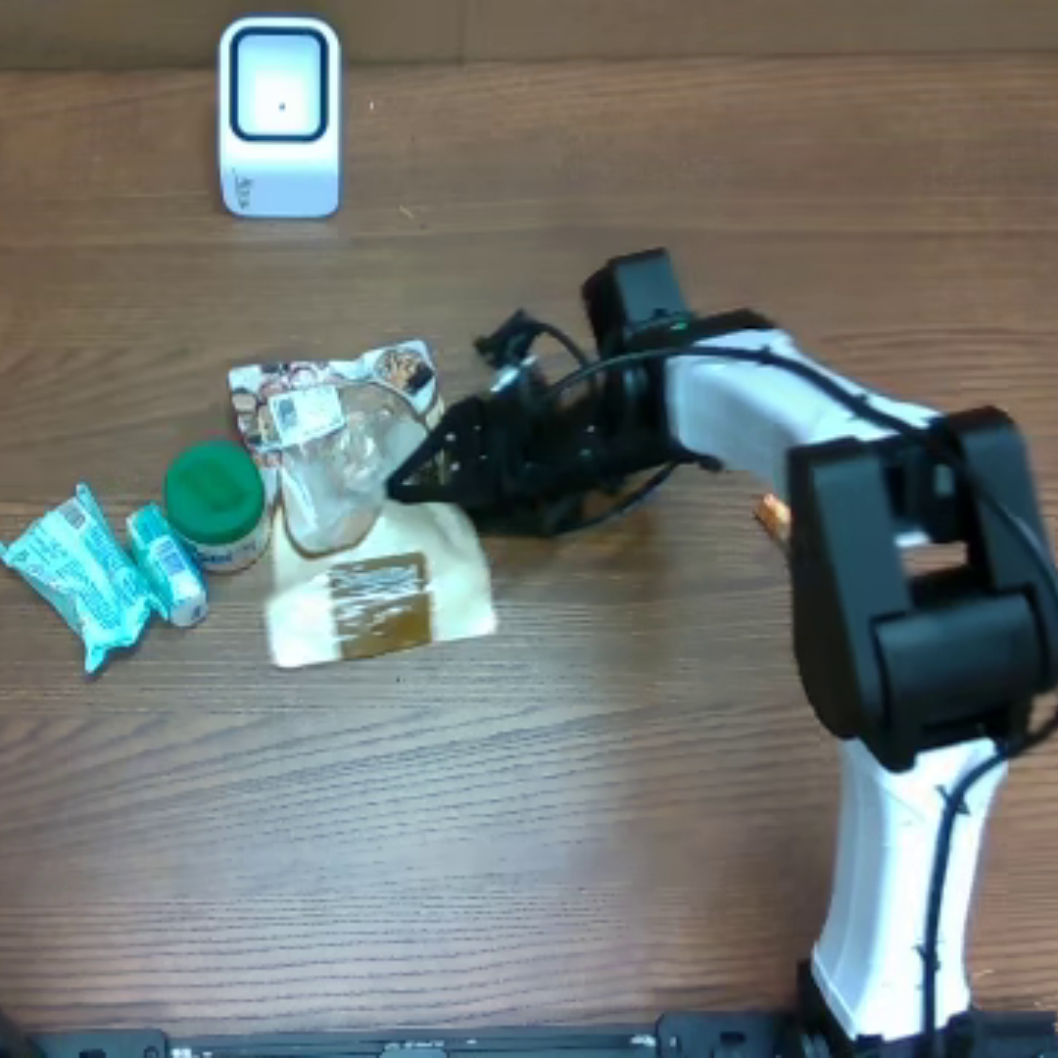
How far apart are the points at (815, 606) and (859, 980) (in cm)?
21.8
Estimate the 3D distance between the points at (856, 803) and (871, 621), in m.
0.113
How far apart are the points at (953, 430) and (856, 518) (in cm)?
5.7
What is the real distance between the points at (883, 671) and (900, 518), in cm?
8.0
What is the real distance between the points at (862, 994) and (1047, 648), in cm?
21.5
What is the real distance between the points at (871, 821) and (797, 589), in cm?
11.7
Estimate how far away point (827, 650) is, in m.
0.560
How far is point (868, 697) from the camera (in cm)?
53.8
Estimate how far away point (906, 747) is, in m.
0.557
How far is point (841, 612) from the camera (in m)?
0.538
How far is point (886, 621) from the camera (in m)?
0.544
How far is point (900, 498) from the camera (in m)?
0.580
